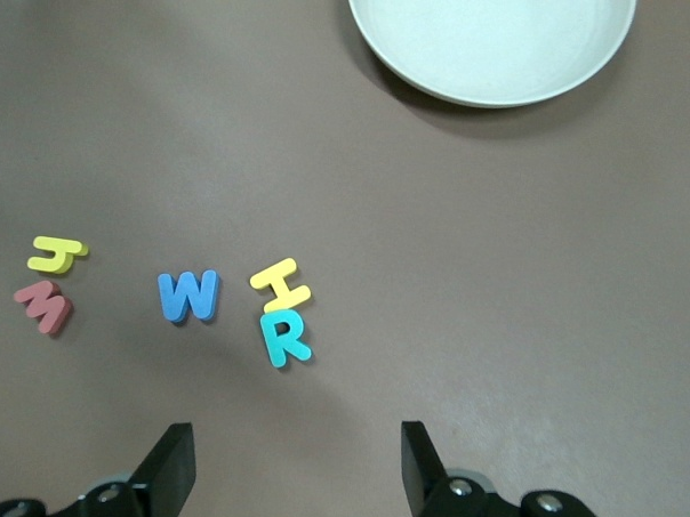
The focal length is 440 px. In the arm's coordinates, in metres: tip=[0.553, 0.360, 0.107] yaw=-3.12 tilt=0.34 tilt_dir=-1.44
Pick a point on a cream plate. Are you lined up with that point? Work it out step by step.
Cream plate: pixel (496, 46)
Where the gripper would land: (315, 412)
Offset right in the image: about 0.134 m
Offset up in the image: about 0.255 m
Image right, in the arm's axes = (cos(yaw), sin(yaw)) = (cos(-3.12), sin(-3.12)) = (-1.000, -0.022)
Image up, in the arm's axes = (-sin(yaw), cos(yaw)) = (0.022, -1.000)
Move = offset right * image right + offset up * image up = 0.134 * (-1.000, -0.022) + 0.255 * (0.022, -1.000) = (-0.128, -0.258) m
New position = tip + move = (0.553, 0.360) + (-0.128, -0.258) = (0.425, 0.102) m
Distance to move = sqrt((-0.128)^2 + (-0.258)^2) = 0.288 m
Lined up (within 0.02 m)? 0.288 >= 0.02, so no
